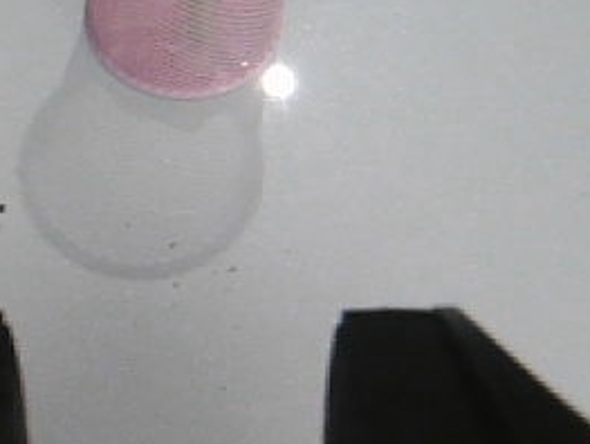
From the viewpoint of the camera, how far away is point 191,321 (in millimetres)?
392

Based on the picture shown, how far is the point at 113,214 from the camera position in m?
0.405

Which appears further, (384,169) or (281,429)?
(384,169)

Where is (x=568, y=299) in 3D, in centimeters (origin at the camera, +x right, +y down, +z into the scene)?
(9.6, 2.6, 41.6)

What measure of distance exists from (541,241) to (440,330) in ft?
1.050

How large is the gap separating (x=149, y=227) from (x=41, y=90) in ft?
0.237

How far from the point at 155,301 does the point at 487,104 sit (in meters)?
0.155

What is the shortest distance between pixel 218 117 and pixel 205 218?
1.72 inches

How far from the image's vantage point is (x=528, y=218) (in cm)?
42.8

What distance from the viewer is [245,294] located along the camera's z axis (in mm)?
399

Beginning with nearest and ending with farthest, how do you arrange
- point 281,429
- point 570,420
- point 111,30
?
point 570,420 < point 281,429 < point 111,30

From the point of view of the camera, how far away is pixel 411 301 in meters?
0.409

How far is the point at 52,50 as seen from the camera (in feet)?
1.417

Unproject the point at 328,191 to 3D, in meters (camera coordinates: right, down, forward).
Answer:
(0.013, -0.011, 0.422)

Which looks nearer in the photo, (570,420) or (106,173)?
(570,420)

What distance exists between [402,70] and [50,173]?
14.7cm

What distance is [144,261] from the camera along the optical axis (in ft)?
1.309

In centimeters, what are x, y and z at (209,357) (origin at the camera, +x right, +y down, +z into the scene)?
(-3.0, 4.7, 38.8)

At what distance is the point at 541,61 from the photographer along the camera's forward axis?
459 mm

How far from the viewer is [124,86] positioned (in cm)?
42.9

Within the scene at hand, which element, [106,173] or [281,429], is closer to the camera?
[281,429]

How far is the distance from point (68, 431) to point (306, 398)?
8.1cm

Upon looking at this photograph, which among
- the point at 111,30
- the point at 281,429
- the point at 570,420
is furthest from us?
the point at 111,30
